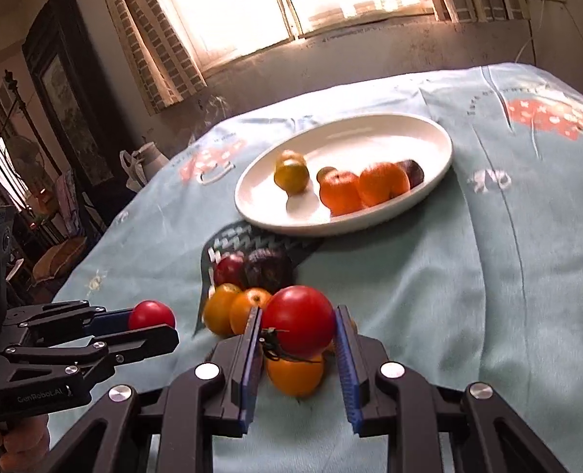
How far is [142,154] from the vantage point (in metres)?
1.033

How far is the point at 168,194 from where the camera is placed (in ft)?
1.618

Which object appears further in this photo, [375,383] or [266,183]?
[266,183]

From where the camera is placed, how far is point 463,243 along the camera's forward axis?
7.66 inches

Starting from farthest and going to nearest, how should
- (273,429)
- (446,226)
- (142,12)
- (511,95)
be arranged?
1. (142,12)
2. (511,95)
3. (446,226)
4. (273,429)

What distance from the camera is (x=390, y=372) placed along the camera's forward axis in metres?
0.074

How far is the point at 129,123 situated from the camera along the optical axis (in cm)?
145.8

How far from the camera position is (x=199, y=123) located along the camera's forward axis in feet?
4.237

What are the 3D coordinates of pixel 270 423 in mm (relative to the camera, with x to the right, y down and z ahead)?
(-14, 118, 161)

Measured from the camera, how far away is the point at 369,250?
242 mm

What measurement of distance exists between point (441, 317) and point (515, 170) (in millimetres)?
182

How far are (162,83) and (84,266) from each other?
92.8 cm

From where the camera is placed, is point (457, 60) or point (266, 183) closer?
point (266, 183)

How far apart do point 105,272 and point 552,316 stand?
1.720 ft

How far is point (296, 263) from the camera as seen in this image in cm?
26.5

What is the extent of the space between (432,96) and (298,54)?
818 mm

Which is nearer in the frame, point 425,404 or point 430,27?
point 425,404

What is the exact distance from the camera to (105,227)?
6.084ft

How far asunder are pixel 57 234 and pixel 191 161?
2854 mm

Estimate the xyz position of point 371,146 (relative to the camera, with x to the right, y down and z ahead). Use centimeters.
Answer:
(10.4, -11.7, 36.5)

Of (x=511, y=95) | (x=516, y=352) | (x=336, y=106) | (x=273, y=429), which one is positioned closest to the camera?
(x=516, y=352)

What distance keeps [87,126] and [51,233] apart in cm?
181.5

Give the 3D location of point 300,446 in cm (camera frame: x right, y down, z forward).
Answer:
(0.4, 12.2, 14.2)
